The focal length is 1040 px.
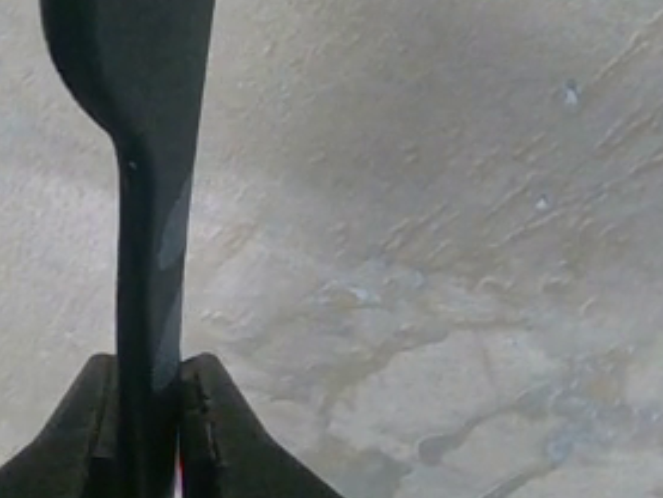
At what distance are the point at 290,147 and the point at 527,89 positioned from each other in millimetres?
39

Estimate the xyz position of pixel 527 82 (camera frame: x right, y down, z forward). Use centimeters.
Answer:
(3.1, -2.7, 17.4)

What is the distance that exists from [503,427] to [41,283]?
0.095 meters

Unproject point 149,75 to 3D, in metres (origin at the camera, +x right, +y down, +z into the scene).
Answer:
(-0.019, -0.018, 0.108)

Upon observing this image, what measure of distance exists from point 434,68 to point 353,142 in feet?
0.058

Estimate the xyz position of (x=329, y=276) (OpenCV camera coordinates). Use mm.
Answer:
(-1, 5, 188)

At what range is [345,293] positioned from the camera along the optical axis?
0.626 feet

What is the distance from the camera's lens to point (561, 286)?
0.642 ft

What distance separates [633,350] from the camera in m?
0.205

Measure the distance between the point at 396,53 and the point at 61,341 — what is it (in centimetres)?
8.0

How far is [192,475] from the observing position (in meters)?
0.114

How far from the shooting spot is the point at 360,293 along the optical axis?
0.627 ft

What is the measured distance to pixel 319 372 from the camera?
7.85 inches

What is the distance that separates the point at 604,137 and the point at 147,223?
93 millimetres

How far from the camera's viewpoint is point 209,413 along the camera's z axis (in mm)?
117

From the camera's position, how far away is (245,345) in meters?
0.194

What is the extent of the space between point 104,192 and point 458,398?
81 mm

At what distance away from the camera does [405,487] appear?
217mm
